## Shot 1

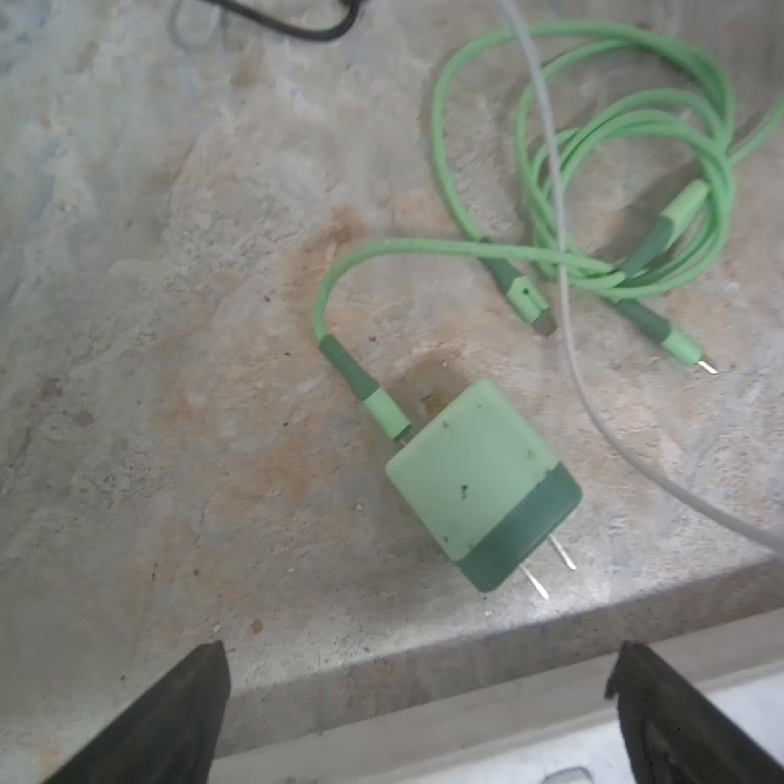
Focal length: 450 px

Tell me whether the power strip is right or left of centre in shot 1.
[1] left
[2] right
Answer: 2
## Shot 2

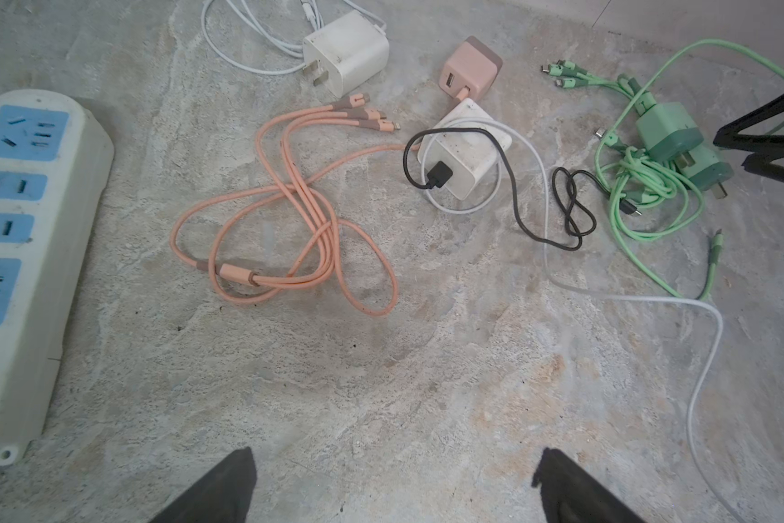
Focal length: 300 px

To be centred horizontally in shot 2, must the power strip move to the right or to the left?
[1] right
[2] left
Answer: 1
